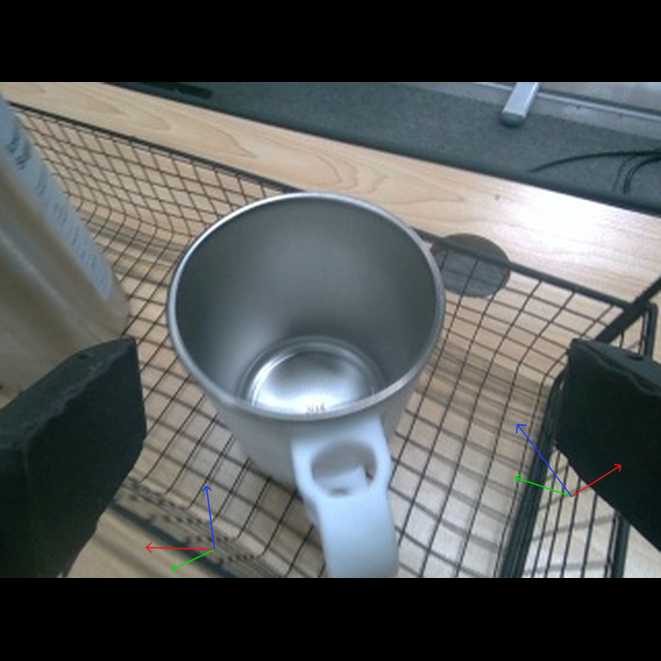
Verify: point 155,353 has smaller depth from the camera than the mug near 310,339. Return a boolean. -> False
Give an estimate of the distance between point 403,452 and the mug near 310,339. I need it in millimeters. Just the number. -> 70
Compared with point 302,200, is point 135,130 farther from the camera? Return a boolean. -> True
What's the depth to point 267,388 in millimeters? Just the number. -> 205
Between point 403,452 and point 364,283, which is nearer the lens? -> point 364,283
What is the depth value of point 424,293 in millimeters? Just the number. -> 152
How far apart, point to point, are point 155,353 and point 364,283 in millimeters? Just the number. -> 132
